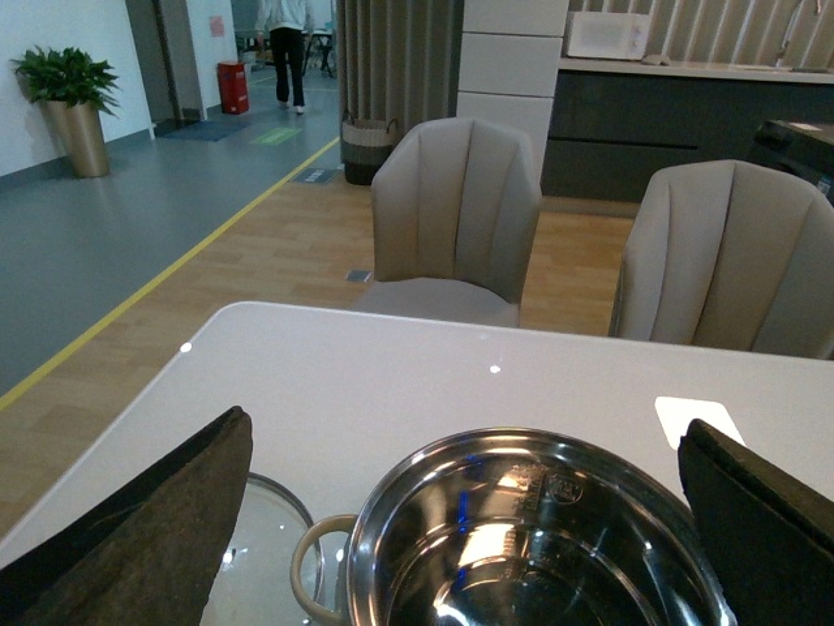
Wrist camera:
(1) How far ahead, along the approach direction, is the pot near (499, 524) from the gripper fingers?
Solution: 19.6 cm.
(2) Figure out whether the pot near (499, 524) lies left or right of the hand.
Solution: Right.
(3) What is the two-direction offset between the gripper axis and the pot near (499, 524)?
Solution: Right by 5.8 cm; down by 27.5 cm.
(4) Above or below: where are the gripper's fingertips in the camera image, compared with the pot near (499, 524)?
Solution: Above.
